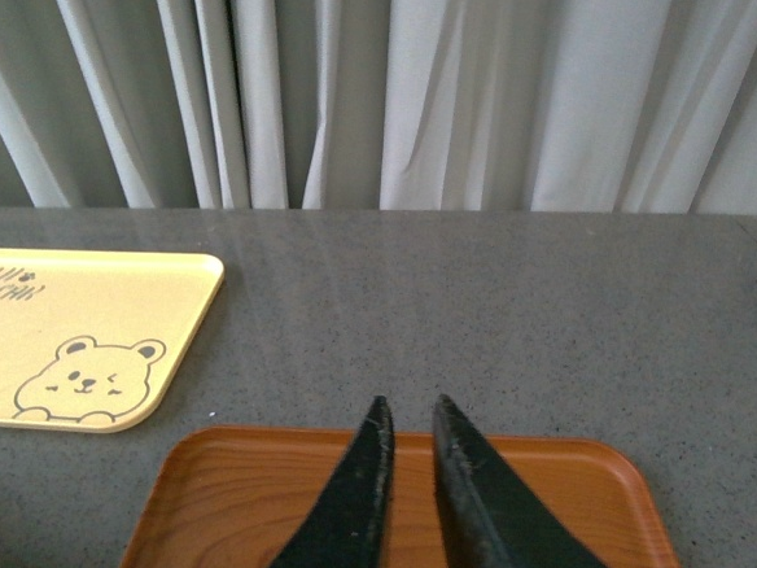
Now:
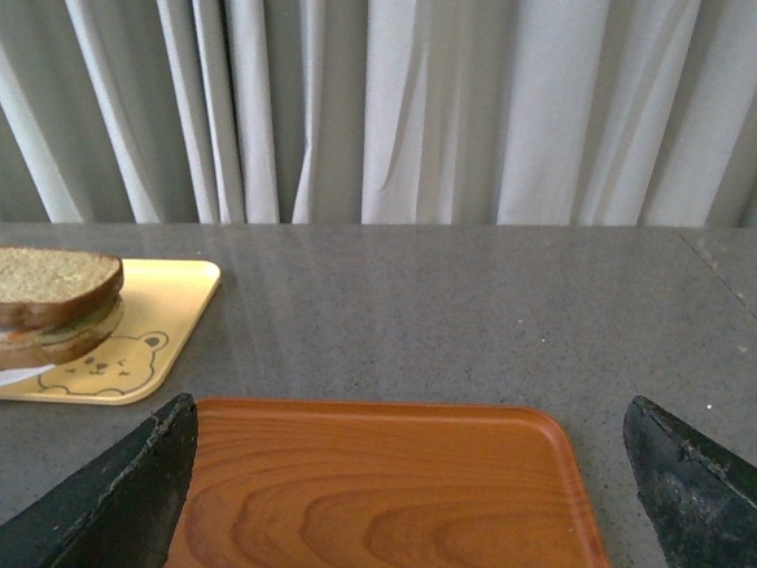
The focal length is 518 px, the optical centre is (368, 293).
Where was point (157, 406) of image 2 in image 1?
[153, 434]
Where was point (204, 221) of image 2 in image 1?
[204, 205]
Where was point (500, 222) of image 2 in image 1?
[536, 208]
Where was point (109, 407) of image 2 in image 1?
[97, 436]
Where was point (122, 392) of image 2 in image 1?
[112, 415]
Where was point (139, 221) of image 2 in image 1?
[132, 204]
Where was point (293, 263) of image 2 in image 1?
[306, 257]
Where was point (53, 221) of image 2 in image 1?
[37, 205]
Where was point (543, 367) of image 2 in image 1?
[602, 386]
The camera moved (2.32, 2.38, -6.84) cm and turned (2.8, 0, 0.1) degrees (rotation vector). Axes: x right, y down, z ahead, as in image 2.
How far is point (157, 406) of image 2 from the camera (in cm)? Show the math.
In image 1: (153, 434)
Lens distortion: small
Without the rotation = (153, 434) rotated by (-2.8, 0, -0.1) degrees = (150, 462)
Shift in y = 462 - 406 = 56 px
Pixels from centre = 462 - 293 = 169 px
Depth = (focal length × move down - pixels from centre × move ahead) / shift = (518 × 2.38 - 169 × (-6.84)) / 56 = (1232.84 - (-1155.96)) / 56 = 2388.8 / 56 = 42.7 cm
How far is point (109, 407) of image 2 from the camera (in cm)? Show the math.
In image 1: (97, 436)
Lens distortion: small
Without the rotation = (97, 436) rotated by (-2.8, 0, -0.1) degrees = (93, 464)
Shift in y = 464 - 407 = 57 px
Pixels from centre = 464 - 293 = 171 px
Depth = (focal length × move down - pixels from centre × move ahead) / shift = (518 × 2.38 - 171 × (-6.84)) / 57 = (1232.84 - (-1169.64)) / 57 = 2402.48 / 57 = 42.1 cm
